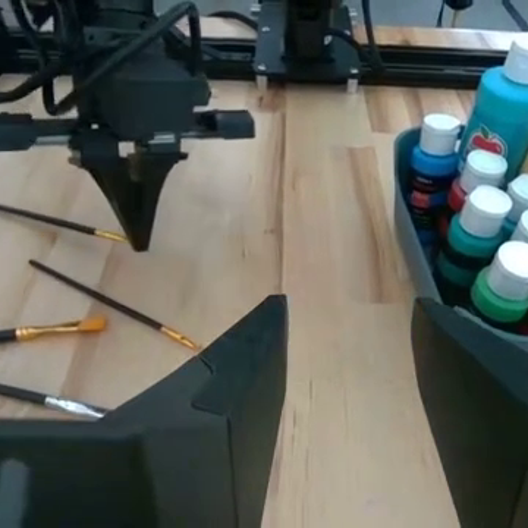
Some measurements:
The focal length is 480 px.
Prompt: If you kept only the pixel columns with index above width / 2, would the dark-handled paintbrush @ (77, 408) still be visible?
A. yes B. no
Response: B

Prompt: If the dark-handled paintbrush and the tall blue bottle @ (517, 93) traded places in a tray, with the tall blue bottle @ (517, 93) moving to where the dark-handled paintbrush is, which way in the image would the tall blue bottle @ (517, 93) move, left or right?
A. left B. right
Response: A

